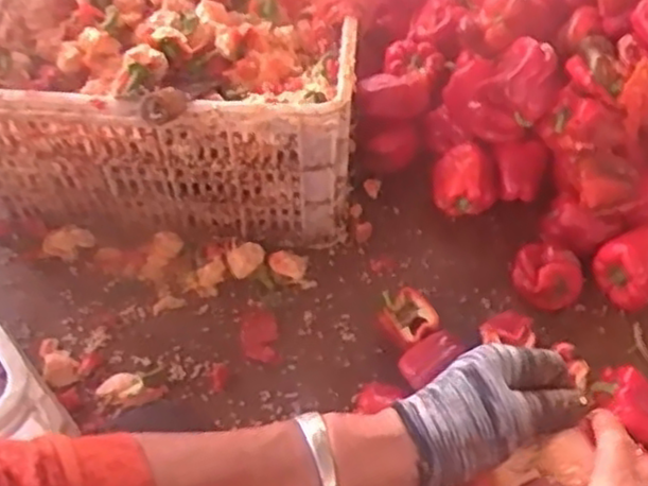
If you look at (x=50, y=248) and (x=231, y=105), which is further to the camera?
(x=50, y=248)

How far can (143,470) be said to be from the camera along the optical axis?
40.5 cm

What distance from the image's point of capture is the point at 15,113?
867mm

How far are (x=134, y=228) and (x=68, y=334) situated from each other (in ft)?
0.576

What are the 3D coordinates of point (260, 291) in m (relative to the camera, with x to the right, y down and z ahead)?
(-0.086, 0.065, 1.065)

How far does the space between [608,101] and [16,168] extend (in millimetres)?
760

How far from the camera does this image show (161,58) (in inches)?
37.37

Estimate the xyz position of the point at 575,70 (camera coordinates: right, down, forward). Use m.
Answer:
(0.346, -0.237, 1.049)

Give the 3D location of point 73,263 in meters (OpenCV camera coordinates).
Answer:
(-0.332, 0.027, 1.060)

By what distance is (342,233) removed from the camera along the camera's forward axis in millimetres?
1104

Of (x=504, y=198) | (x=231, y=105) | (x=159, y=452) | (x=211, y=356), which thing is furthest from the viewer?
(x=504, y=198)

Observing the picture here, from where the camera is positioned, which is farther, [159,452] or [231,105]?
[231,105]

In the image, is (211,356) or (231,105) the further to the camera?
(211,356)

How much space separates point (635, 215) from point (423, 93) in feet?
1.201

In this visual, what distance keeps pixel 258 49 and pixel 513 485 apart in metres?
0.714

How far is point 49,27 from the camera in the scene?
3.384ft

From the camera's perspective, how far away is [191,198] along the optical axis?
104.2 cm

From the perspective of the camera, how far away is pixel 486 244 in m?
1.148

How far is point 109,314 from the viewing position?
40.72 inches

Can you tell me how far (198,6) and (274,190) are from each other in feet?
0.836

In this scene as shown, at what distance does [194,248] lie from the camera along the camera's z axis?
3.536ft

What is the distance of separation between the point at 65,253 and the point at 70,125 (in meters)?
0.217

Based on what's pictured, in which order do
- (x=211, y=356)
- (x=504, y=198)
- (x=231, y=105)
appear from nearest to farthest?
(x=231, y=105) → (x=211, y=356) → (x=504, y=198)
